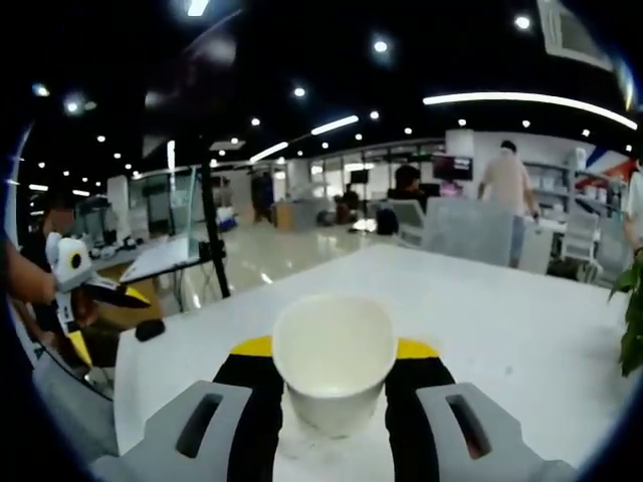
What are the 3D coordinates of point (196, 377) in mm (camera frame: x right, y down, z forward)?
(-250, 246, 275)

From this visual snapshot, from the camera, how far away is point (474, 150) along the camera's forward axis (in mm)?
3629

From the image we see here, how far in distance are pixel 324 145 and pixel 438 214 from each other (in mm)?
5548

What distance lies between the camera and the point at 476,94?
6.338 ft

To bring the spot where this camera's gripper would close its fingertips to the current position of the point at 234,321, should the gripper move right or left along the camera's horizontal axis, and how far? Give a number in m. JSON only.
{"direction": "left", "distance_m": 0.256}

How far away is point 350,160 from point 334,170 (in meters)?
0.553

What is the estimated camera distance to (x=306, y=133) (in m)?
4.883

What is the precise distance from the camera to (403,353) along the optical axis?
0.088 meters

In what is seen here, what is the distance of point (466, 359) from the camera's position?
0.294 m

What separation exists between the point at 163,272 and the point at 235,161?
6265 mm

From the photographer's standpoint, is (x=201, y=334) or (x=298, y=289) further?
(x=298, y=289)

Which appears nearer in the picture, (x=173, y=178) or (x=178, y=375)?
(x=178, y=375)

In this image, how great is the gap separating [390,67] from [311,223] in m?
4.189

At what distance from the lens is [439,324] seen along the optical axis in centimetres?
41.6

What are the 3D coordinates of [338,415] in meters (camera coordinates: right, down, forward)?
(0.003, 0.081, 0.076)

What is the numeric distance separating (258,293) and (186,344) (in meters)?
0.293

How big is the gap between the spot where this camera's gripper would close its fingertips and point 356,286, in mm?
534

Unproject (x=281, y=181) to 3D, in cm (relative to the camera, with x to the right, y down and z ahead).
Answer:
(-145.3, -182.8, 587.7)

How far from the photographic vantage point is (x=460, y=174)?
7.614 feet

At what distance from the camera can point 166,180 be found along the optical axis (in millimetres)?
4755

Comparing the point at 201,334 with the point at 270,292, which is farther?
the point at 270,292

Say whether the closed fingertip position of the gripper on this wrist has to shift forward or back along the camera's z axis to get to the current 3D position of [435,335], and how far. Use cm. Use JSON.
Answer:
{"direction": "forward", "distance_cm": 25.6}

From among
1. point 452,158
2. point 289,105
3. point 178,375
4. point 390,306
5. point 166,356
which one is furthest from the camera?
point 289,105

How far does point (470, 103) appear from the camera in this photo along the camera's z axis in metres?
2.842

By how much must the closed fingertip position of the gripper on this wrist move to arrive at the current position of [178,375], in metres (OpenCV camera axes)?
(-0.305, 0.196, 0.140)

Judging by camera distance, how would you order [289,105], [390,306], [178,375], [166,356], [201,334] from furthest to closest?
1. [289,105]
2. [390,306]
3. [201,334]
4. [166,356]
5. [178,375]

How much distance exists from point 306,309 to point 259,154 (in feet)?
21.084
